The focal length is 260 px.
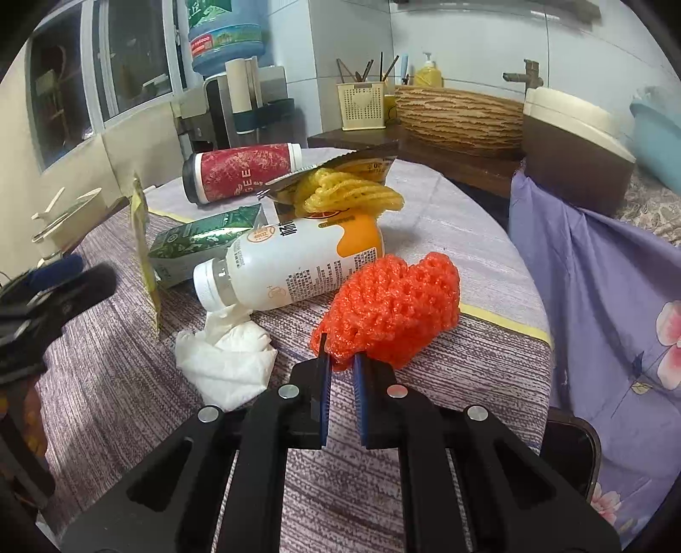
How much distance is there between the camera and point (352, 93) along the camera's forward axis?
2.088 feet

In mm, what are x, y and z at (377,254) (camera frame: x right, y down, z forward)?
(26, -15, 189)

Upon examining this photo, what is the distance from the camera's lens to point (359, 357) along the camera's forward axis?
10.2 centimetres

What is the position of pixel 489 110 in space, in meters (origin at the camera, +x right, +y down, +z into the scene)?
(0.284, -0.316, 0.368)

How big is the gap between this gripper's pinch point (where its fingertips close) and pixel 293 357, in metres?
0.06

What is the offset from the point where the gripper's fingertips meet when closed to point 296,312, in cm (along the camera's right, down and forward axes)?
(-3.6, -0.8, 7.2)

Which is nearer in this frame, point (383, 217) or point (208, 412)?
point (208, 412)

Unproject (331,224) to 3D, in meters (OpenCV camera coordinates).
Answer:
(-0.007, -0.035, 0.180)

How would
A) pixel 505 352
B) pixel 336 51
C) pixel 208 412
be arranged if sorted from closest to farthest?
pixel 208 412 < pixel 505 352 < pixel 336 51

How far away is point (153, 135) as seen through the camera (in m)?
0.70

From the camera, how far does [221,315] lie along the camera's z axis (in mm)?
164

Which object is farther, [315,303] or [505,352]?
[315,303]

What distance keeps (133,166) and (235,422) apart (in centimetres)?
108.5

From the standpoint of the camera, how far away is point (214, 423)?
6.1cm

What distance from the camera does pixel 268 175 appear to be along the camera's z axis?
35.1 cm

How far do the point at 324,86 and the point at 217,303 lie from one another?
75.4 cm

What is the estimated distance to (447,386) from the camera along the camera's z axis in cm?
14.5

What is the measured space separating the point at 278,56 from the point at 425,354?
0.95 metres

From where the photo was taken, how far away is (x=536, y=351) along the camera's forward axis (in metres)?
0.15

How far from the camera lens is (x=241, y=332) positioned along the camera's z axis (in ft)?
0.54

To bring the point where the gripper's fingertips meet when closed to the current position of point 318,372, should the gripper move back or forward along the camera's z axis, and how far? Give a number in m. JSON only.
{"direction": "back", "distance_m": 0.038}

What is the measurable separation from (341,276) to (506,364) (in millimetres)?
136

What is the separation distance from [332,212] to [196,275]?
4.36 inches

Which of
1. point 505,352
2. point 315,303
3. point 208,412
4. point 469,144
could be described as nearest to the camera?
point 208,412

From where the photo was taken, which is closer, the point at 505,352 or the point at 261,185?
the point at 505,352

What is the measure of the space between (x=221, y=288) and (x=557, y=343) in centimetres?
54.0

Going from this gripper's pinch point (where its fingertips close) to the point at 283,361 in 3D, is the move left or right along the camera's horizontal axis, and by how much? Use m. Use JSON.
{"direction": "left", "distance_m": 0.040}
